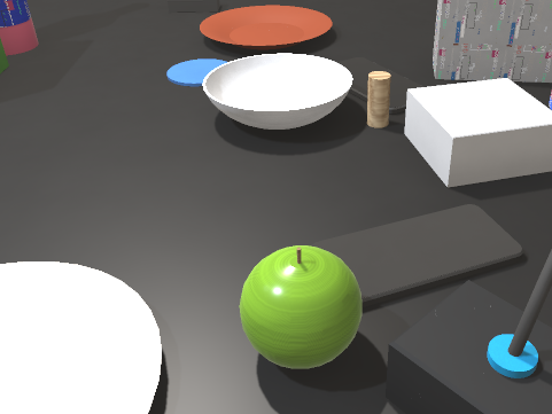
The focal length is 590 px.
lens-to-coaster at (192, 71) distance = 786 mm
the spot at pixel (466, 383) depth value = 295 mm
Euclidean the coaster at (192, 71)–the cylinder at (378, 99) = 283 mm
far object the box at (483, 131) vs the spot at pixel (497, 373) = the box at (483, 131)
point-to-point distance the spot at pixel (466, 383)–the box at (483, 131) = 277 mm
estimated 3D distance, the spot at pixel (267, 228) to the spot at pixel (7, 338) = 200 mm
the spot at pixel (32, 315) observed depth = 422 mm
